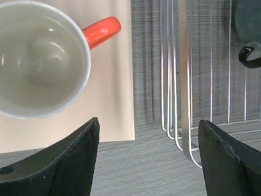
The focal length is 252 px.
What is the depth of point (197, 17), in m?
0.340
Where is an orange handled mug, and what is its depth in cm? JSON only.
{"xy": [25, 58], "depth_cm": 25.7}
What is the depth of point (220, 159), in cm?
10.4
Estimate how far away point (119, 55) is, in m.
0.285
